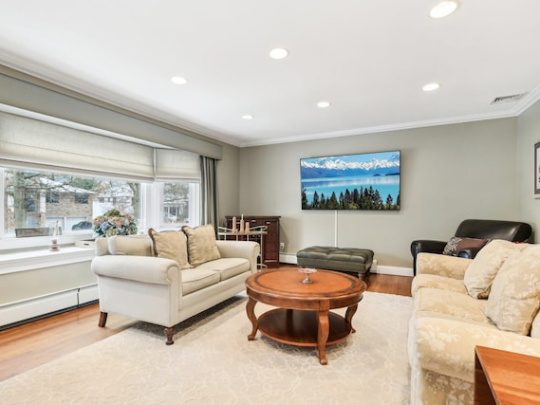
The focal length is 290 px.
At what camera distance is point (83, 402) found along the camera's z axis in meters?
1.62

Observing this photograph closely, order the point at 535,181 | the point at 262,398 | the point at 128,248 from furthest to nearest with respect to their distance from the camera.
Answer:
the point at 535,181 → the point at 128,248 → the point at 262,398

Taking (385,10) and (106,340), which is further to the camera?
(106,340)

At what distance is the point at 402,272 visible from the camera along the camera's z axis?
187 inches

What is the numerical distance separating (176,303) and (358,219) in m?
3.55

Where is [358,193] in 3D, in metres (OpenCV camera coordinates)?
(1.49, -0.16, 4.99)

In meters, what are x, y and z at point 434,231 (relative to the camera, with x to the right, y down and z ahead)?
(2.52, 0.45, 4.58)

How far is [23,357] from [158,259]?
1.18 m

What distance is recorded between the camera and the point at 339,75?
2.91 metres

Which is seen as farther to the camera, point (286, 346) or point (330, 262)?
point (330, 262)

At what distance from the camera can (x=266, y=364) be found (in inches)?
81.4

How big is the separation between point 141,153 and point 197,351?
3.06m

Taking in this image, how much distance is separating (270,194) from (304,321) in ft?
11.3

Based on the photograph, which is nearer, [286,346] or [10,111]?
[286,346]

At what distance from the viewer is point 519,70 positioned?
288 cm

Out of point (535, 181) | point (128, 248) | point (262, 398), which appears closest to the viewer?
point (262, 398)

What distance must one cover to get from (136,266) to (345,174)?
3.76m

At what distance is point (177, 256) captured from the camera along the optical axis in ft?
10.0

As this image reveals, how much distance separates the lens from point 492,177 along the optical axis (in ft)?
14.0

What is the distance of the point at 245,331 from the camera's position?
259 cm

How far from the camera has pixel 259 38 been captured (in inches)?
88.2

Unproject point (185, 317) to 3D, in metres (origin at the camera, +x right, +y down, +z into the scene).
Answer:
(-0.74, 1.01, 2.51)

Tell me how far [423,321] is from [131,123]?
12.2 feet
